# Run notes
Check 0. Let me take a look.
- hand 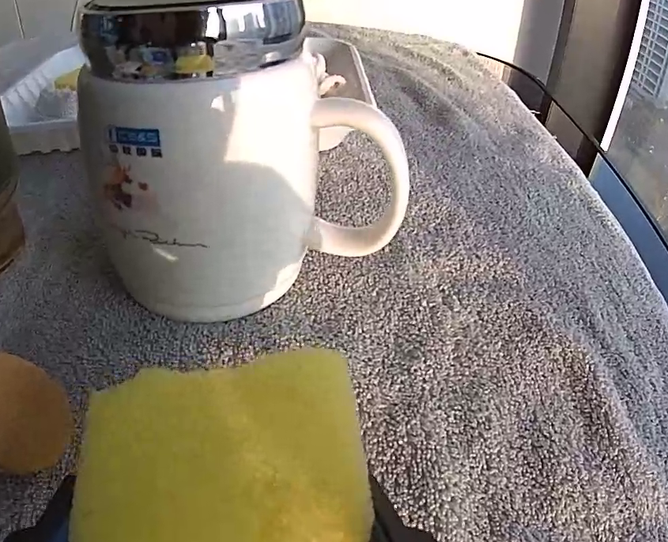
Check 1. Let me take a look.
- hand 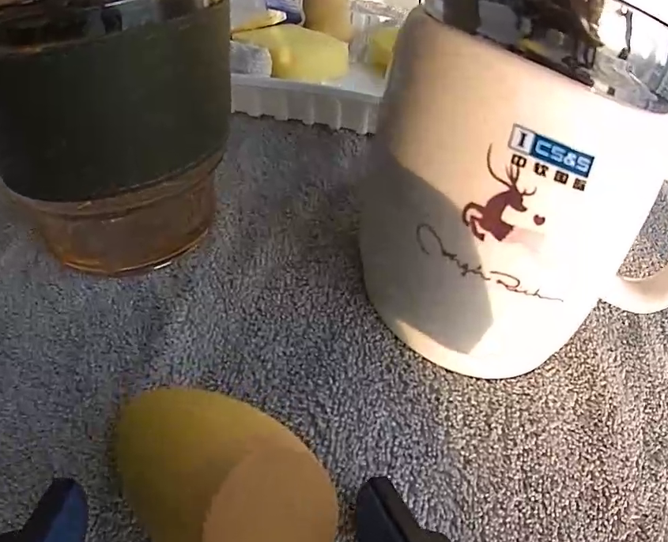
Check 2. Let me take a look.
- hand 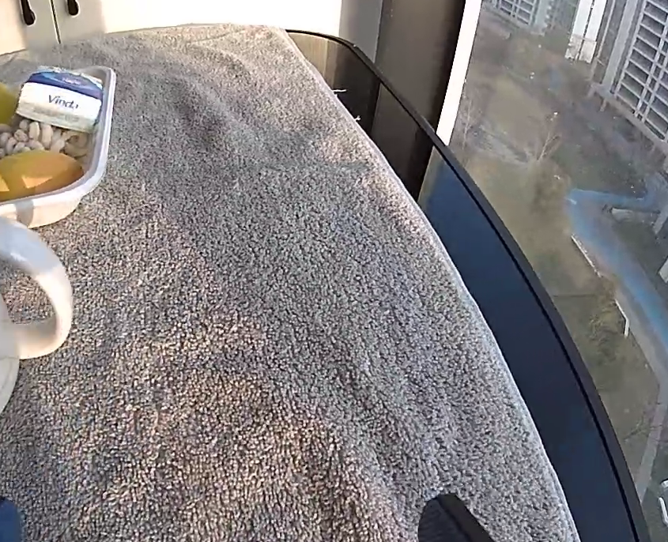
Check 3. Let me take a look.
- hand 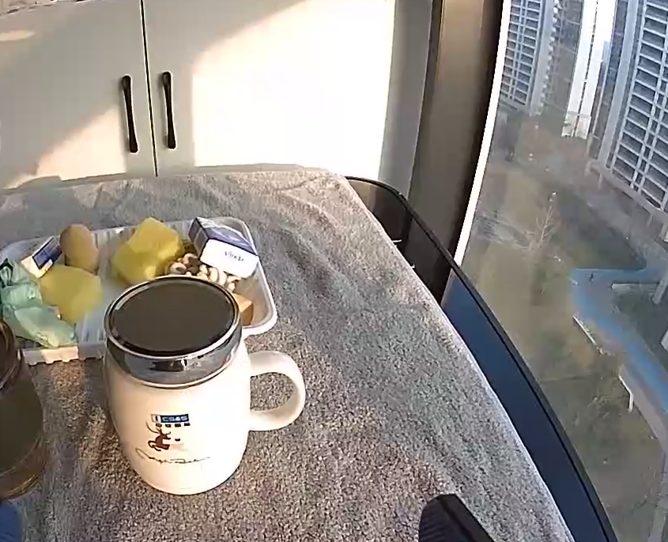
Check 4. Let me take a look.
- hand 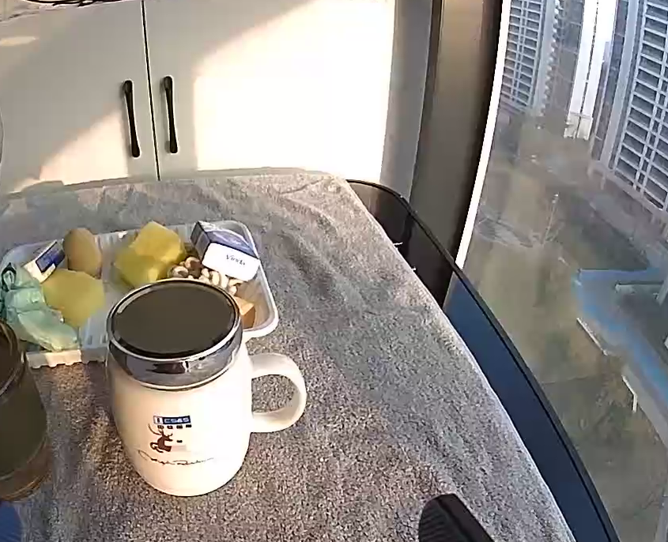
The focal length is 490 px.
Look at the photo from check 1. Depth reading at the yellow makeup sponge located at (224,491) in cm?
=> 8.1cm from the camera.
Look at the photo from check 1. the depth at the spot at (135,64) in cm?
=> Close to 11.0cm.
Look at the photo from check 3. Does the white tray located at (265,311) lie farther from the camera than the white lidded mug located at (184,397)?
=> yes
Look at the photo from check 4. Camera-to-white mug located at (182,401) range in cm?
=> I'd say 23.6cm.
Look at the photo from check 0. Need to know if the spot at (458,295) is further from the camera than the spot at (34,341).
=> yes
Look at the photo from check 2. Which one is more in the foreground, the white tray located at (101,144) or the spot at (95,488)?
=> The spot at (95,488), it seems.
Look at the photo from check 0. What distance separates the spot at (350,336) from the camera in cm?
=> About 18.8cm.
